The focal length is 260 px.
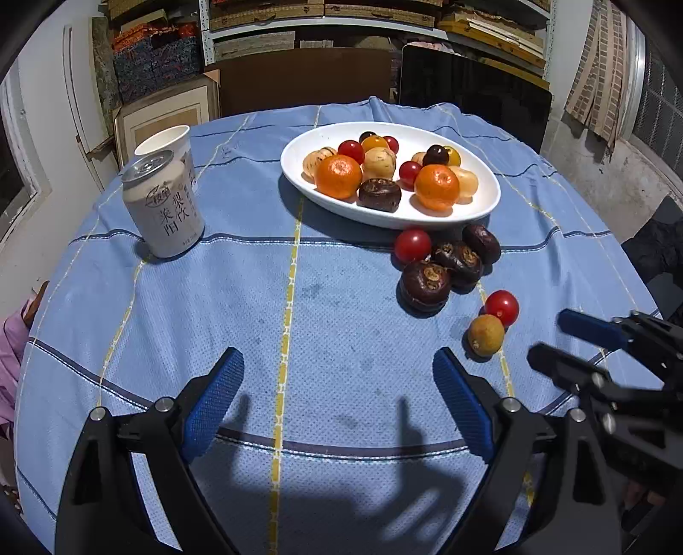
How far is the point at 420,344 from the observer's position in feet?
0.56

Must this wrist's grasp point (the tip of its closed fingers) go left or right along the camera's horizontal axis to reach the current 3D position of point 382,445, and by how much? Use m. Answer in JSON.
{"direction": "right", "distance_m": 0.026}

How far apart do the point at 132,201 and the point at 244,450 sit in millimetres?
202

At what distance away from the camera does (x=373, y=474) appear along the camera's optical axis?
0.12m

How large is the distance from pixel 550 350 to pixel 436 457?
0.09 metres

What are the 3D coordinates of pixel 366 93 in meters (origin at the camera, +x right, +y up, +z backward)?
(0.143, 0.915, -1.033)

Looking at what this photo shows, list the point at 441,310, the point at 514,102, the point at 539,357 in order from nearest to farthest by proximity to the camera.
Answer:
1. the point at 539,357
2. the point at 441,310
3. the point at 514,102

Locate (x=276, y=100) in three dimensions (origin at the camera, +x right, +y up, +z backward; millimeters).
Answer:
(-292, 864, -1014)

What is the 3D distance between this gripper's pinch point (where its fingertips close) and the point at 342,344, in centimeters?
4.1

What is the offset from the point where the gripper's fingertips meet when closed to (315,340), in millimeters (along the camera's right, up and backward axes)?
(-15, -4, -42)

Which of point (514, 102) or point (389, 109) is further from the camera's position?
point (514, 102)

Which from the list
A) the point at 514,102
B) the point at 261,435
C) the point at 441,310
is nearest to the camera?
the point at 261,435

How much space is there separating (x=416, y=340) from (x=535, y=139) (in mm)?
1810

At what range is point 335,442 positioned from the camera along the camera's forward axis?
5.15 inches

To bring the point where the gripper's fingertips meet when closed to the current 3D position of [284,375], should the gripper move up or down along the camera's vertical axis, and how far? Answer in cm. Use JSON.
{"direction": "down", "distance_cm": 2.4}

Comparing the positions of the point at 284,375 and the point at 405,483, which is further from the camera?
the point at 284,375

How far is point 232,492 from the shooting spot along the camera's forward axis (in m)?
0.11

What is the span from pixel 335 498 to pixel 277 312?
0.429ft

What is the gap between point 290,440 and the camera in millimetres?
131

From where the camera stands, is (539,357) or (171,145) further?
(171,145)

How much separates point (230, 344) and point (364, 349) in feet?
0.30

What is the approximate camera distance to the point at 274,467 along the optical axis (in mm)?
119

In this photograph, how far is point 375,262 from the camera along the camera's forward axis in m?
0.21

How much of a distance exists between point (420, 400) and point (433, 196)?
0.18 metres

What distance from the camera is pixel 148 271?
0.664 ft

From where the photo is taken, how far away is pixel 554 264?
8.30 inches

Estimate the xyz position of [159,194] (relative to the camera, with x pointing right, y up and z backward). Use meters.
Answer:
(-0.142, 0.070, -0.167)
